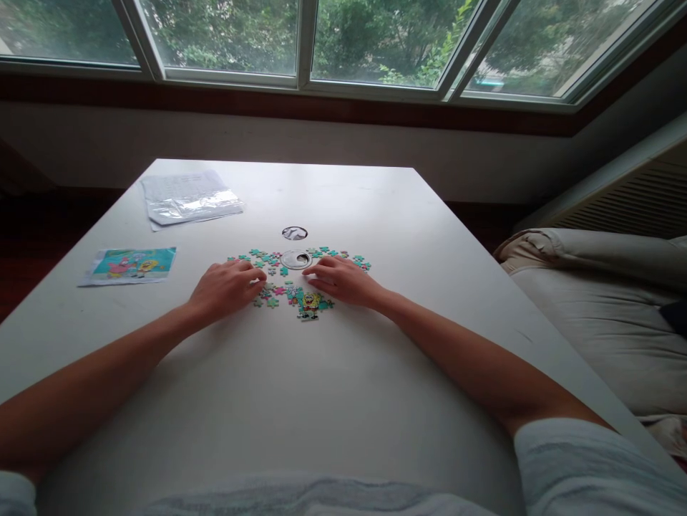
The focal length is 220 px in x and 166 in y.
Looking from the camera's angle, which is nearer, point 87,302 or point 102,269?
point 87,302

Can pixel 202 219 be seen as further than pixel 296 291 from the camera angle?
Yes

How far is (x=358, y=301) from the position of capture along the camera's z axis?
369 millimetres

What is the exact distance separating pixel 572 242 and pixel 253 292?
143.7 cm

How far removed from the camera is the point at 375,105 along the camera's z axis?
4.049 feet

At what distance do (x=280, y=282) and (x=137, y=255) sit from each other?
308 mm

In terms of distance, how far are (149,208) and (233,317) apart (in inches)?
17.50

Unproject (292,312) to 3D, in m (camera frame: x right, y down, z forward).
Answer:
(-0.090, 0.124, 0.375)

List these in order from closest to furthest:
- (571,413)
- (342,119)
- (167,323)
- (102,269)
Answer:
(167,323)
(571,413)
(102,269)
(342,119)

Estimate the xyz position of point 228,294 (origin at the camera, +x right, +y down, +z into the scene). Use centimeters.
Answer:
(-16.8, 7.2, 29.9)

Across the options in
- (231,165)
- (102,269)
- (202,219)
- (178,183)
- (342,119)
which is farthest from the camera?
(342,119)

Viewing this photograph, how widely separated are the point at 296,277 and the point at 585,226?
2.337 m

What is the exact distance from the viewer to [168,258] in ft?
1.308

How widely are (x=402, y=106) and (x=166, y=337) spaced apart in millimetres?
1656

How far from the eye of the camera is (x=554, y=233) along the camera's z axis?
1229mm

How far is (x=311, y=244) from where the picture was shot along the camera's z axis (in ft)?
1.648

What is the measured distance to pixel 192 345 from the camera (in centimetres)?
30.2

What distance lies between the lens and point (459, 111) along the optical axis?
1366 millimetres

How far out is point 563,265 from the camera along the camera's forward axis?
1249 mm

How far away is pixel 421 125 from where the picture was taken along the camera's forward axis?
1479 mm

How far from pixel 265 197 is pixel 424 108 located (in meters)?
1.272

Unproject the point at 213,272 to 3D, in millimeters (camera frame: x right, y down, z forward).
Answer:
(-207, 32, 320)

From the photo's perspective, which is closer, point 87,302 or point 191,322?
point 191,322
